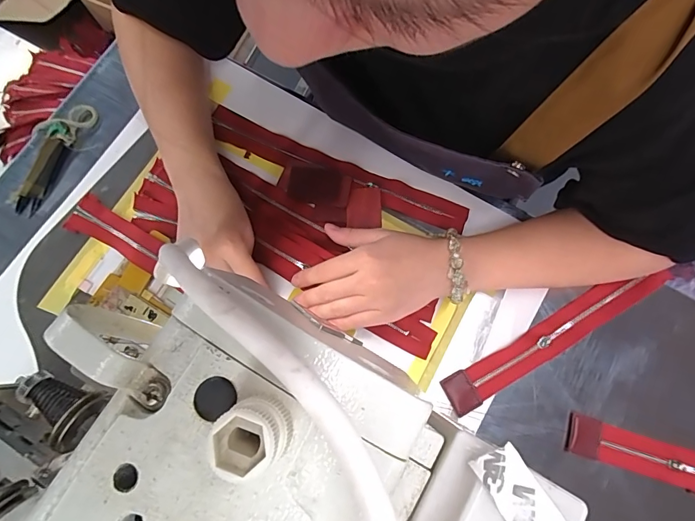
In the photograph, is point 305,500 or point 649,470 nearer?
point 305,500

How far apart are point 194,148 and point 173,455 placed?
0.307m

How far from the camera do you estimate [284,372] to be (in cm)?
10.9

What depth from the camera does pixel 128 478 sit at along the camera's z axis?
0.376 ft

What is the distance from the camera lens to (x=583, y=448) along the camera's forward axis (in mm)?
354

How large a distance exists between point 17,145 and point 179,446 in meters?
0.778

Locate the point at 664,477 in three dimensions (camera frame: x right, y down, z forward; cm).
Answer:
(27.5, 18.9, 35.1)

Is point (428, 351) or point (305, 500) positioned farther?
point (428, 351)

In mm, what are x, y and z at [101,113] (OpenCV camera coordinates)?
(-273, -164, 440)

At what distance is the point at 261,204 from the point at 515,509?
1.120 ft

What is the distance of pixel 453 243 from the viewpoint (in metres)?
0.346

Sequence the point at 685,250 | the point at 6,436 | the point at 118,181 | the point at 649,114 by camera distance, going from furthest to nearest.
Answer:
the point at 118,181, the point at 685,250, the point at 6,436, the point at 649,114

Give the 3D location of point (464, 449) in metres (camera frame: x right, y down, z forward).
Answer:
(0.039, 0.063, 0.134)

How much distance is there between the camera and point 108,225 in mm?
404

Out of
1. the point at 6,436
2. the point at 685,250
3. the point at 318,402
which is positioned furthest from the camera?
the point at 685,250

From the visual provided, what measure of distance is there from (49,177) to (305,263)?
293 mm

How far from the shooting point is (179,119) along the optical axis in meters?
0.371

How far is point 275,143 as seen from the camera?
0.428 meters

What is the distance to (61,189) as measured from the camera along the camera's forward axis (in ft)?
1.366

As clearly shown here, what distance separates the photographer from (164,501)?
0.113 metres

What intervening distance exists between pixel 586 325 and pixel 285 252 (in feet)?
0.976

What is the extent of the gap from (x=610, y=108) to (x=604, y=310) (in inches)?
9.84

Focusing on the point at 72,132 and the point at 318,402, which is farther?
the point at 72,132
